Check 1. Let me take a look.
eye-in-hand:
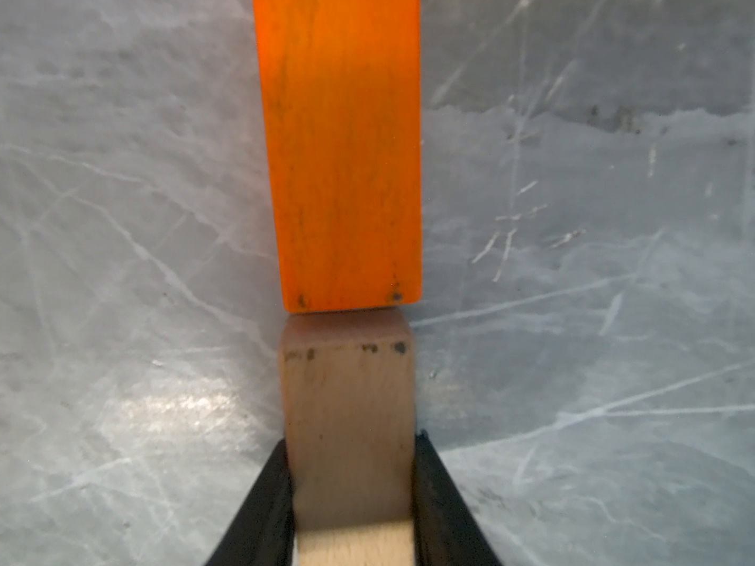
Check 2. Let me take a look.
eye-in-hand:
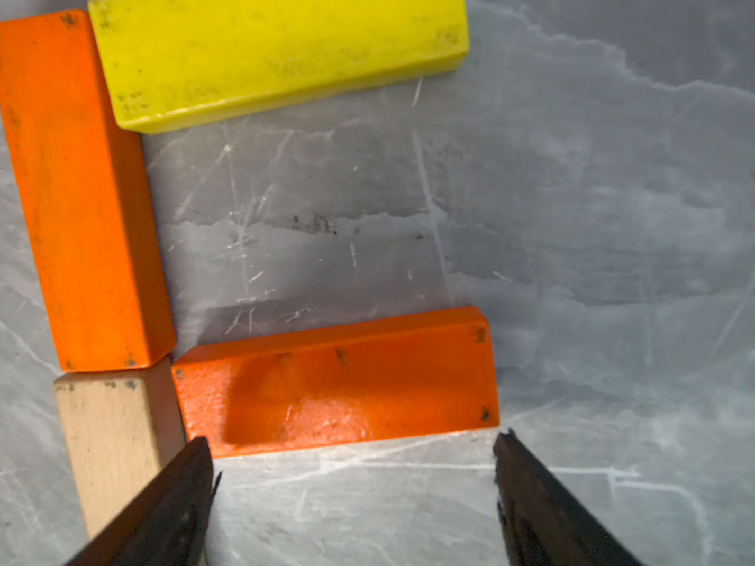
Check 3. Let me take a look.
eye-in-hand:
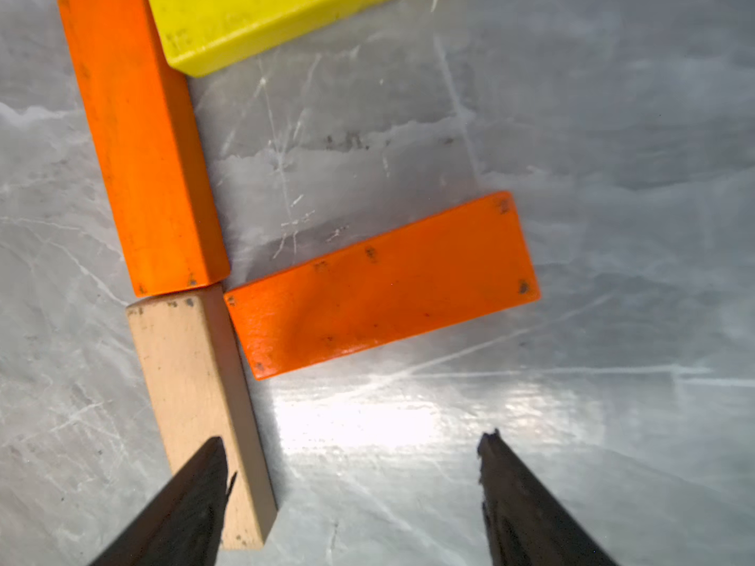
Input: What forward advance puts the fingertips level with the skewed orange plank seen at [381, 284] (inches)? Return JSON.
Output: {"answer_in": 1.1}
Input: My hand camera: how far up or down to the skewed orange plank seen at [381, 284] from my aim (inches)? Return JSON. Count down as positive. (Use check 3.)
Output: {"down_in": -1.3}
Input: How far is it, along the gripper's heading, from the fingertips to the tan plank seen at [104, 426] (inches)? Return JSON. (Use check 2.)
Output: {"answer_in": 0.4}
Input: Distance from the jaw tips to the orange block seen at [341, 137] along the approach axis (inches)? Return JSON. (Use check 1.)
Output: {"answer_in": 0.2}
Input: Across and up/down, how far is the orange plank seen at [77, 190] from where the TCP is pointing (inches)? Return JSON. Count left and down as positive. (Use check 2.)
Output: {"left_in": 3.0, "down_in": -2.3}
